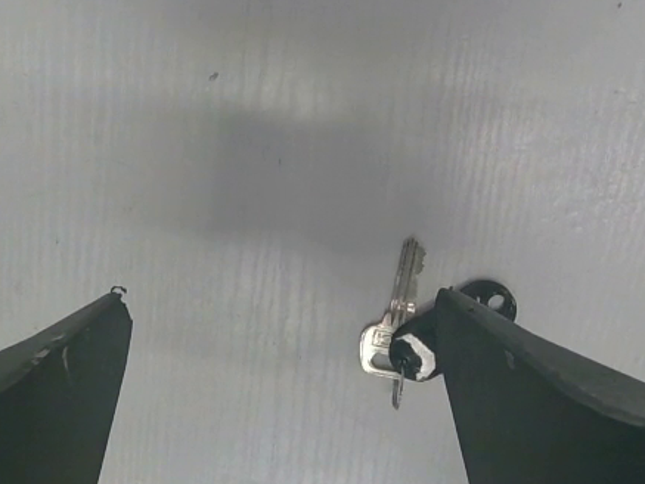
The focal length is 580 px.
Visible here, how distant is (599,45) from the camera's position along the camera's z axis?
181 mm

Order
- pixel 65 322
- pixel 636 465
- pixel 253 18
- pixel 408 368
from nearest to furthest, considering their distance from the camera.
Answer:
pixel 636 465
pixel 65 322
pixel 253 18
pixel 408 368

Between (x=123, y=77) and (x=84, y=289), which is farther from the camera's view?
(x=84, y=289)

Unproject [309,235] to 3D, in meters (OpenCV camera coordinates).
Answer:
(-0.005, -0.002, 0.201)

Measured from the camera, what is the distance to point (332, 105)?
7.46 inches

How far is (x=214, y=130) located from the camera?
0.635 ft

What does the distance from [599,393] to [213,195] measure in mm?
144

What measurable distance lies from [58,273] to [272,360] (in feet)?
0.285

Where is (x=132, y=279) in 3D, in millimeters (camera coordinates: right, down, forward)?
(-71, 14, 209)

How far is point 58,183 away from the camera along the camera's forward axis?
20.1 cm

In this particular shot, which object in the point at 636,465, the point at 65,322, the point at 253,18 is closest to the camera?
the point at 636,465

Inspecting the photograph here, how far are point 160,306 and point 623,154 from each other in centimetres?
16.7

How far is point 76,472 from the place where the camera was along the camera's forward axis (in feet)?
0.354

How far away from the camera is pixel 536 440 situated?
0.093 m

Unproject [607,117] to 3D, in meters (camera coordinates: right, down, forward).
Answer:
(0.090, -0.040, 0.186)

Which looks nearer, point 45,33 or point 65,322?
point 65,322

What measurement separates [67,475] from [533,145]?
0.162 metres

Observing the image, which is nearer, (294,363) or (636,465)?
(636,465)

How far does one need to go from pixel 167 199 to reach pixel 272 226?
38 millimetres

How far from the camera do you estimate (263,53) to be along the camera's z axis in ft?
0.611

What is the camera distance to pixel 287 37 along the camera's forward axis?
18.5 centimetres

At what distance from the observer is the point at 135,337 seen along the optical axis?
0.706 ft

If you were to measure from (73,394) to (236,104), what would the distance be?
115mm
